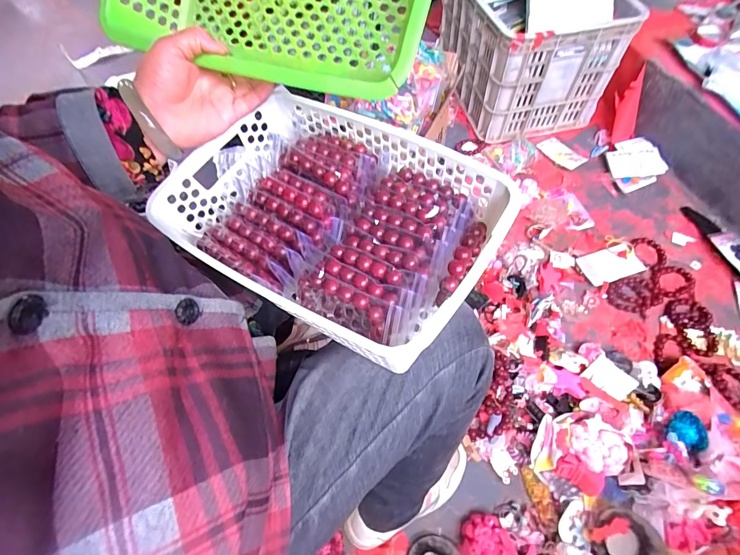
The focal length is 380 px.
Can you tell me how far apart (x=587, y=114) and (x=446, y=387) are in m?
1.09

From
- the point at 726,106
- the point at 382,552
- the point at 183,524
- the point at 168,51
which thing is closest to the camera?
the point at 183,524

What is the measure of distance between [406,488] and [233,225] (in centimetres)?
38.6

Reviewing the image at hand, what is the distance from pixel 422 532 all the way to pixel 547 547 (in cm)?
20.1

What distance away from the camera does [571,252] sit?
2.997 feet

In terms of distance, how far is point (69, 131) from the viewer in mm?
315

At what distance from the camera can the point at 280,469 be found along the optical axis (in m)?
0.31

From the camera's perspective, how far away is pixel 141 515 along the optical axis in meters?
0.17

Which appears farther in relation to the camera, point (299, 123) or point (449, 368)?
point (299, 123)

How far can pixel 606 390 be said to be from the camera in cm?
71.7

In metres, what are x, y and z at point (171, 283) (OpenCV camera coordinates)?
(-0.135, 0.004, 0.257)

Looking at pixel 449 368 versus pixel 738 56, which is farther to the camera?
pixel 738 56

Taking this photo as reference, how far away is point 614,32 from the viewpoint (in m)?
0.85

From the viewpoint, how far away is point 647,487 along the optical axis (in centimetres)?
60.5

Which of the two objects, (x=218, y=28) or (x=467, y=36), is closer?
(x=218, y=28)

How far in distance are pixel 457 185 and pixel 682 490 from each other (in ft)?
1.95

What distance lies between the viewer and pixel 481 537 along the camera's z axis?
602mm

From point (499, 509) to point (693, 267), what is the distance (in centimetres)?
73.1

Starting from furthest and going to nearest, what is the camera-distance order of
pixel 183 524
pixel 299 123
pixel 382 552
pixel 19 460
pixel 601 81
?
1. pixel 601 81
2. pixel 382 552
3. pixel 299 123
4. pixel 183 524
5. pixel 19 460

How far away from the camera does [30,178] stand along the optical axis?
22.3 centimetres

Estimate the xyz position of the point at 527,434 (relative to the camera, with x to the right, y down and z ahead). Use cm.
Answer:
(29.3, 29.1, 70.4)

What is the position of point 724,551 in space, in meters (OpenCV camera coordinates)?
(0.567, 0.439, 0.605)

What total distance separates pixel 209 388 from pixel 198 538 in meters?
0.07
